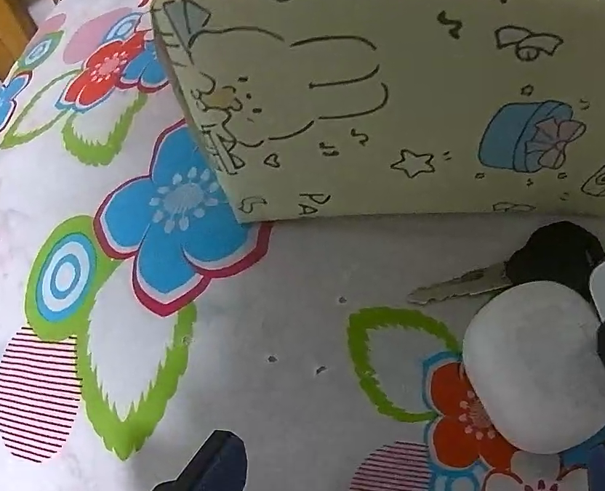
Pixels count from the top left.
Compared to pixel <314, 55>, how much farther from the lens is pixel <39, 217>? 10.9 centimeters
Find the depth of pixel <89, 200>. 20.1 centimeters
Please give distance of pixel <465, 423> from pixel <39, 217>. 22.0 centimeters
